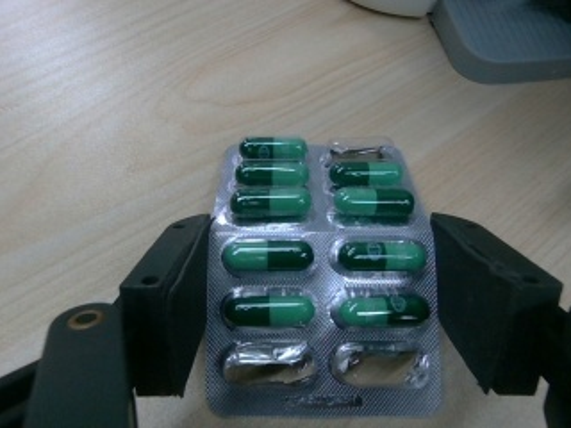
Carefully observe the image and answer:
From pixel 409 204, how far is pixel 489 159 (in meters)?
0.060

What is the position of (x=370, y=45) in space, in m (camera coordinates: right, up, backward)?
(0.034, 0.068, -0.154)

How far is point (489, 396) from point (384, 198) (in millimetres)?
58

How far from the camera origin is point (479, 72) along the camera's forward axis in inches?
5.57

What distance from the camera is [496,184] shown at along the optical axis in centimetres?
12.5

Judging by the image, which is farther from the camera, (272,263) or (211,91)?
(211,91)

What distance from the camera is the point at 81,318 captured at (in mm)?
64

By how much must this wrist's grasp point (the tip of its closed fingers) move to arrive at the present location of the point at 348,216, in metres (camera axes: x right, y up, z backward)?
(0.004, 0.007, 0.022)

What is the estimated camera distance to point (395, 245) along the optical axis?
8.5 cm

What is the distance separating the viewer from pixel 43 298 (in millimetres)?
109

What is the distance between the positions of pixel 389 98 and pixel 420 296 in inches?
3.32

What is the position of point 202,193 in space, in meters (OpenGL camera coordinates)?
(-0.026, 0.007, -0.124)

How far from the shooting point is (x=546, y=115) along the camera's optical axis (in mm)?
138

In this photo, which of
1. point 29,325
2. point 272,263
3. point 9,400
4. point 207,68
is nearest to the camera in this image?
point 9,400

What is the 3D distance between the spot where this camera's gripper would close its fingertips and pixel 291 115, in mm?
50

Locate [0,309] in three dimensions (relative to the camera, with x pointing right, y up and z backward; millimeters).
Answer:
(-79, -27, -107)

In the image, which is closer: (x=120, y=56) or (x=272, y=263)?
(x=272, y=263)

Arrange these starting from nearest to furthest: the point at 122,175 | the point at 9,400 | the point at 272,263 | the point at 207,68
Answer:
the point at 9,400 < the point at 272,263 < the point at 122,175 < the point at 207,68

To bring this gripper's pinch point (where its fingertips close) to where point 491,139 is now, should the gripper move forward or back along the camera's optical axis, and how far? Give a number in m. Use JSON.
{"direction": "forward", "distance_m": 0.020}

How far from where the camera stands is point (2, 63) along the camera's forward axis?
15.1 cm

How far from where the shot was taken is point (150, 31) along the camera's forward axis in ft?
0.521

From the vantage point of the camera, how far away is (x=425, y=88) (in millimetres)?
144

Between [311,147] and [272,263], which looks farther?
[311,147]

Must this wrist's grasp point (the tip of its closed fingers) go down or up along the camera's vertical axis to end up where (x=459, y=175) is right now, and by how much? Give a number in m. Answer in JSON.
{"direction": "up", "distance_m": 0.020}

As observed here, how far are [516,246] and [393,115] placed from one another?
60 millimetres

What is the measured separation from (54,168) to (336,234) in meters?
0.099

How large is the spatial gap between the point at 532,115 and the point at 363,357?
0.377 ft
